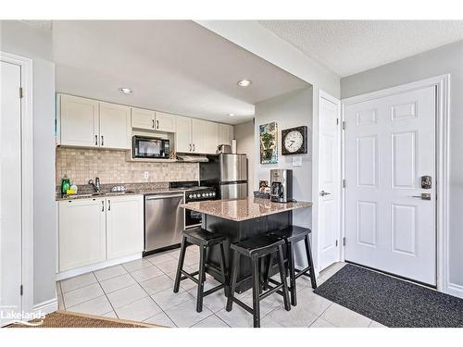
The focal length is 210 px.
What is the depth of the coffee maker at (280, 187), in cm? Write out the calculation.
Opposite edges: (281, 169), (281, 202)
True size ~ 37.5 cm
Apparent size = 202 - 169 = 33 px
Distance from the camera = focal length * true size / apparent size = 210 * 37.5 / 33 = 238.6 cm
